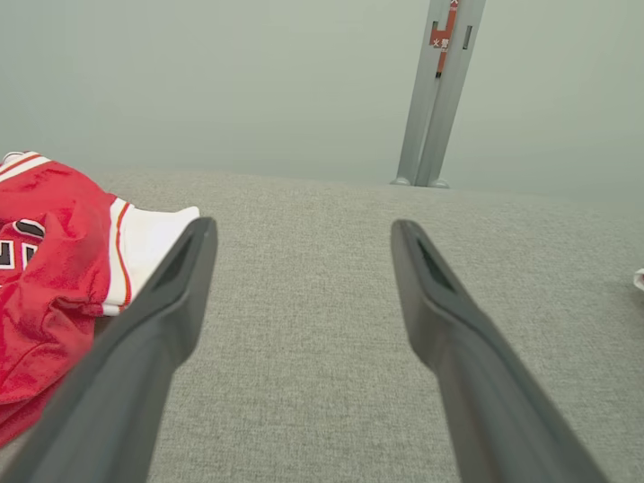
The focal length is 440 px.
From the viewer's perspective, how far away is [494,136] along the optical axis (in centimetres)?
75.7

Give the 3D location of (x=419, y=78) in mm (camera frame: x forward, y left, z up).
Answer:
(695, -157, 262)

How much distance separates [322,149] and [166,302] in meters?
0.696

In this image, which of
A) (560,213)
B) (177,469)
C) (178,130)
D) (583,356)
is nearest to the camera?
(177,469)

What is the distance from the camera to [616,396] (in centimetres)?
25.6

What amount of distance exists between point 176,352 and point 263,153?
0.696 m

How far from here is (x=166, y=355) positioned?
7.7 cm

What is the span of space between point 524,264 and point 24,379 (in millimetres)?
337

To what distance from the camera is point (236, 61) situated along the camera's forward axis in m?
0.662

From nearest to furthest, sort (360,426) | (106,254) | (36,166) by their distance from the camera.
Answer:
(360,426), (106,254), (36,166)

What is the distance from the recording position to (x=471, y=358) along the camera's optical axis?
72 millimetres

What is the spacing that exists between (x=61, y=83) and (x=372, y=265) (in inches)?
24.95

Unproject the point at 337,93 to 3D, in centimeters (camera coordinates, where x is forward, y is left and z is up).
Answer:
(70.1, -2.5, 24.1)

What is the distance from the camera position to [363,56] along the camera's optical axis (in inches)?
26.35

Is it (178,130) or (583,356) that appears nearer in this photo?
(583,356)

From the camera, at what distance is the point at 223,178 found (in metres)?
0.451

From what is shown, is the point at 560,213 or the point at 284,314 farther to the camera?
the point at 560,213

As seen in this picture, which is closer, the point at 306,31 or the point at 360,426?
the point at 360,426

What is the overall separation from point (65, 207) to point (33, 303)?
0.288ft

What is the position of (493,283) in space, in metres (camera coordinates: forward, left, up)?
(0.327, -0.123, -0.029)

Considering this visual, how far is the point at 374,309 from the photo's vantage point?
293 millimetres

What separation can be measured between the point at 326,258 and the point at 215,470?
0.553 ft

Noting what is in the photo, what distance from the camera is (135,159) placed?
2.444ft
